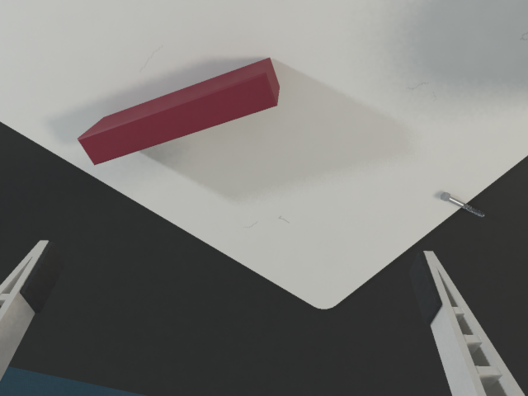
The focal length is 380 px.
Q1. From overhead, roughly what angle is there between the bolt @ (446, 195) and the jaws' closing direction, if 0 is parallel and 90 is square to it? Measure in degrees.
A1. 25°.

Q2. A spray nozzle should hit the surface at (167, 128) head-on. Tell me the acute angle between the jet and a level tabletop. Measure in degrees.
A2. 90°.

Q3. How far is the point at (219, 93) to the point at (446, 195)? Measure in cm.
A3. 14 cm.

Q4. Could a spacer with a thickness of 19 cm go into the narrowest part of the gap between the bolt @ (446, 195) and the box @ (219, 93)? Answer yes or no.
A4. No.

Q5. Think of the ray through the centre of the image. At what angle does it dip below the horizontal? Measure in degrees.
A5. 58°.

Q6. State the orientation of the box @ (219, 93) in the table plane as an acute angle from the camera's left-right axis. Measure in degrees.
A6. 20°.

